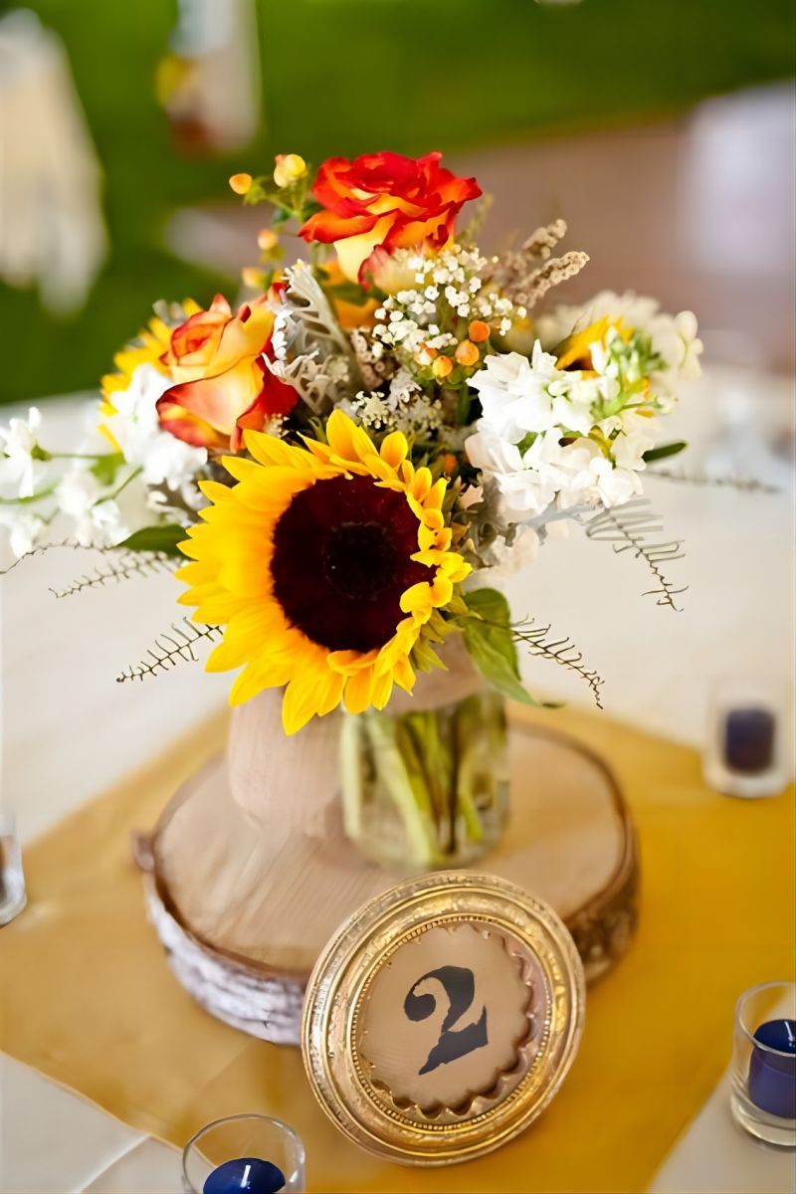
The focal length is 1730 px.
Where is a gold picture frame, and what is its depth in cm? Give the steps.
Pixel: (448, 1005)
Opposite edges: (352, 1139), (533, 897)
Apparent span = √((533 - 352)² + (1139 - 897)²) = 302 px
Actual span ≈ 14.1 cm
Depth = focal length · actual span / apparent span = 1730 · 14.1 / 302 = 80.8 cm
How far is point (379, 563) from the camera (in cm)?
78.9
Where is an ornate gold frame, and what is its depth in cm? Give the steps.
Pixel: (352, 989)
Opposite edges: (354, 1141), (519, 889)
Apparent span = √((519 - 354)² + (1141 - 889)²) = 301 px
Actual span ≈ 14.1 cm
Depth = focal length · actual span / apparent span = 1730 · 14.1 / 301 = 81.0 cm
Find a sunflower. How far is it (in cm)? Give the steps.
Pixel: (322, 568)
Opposite edges: (287, 730), (356, 425)
Apparent span = √((356 - 287)² + (730 - 425)²) = 313 px
Actual span ≈ 14.1 cm
Depth = focal length · actual span / apparent span = 1730 · 14.1 / 313 = 77.9 cm
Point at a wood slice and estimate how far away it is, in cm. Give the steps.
Pixel: (320, 879)
Opposite edges: (151, 918), (632, 832)
Apparent span = √((632 - 151)² + (918 - 832)²) = 489 px
Actual span ≈ 25.6 cm
Depth = focal length · actual span / apparent span = 1730 · 25.6 / 489 = 90.6 cm
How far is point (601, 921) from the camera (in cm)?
89.6
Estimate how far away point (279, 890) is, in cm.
90.3
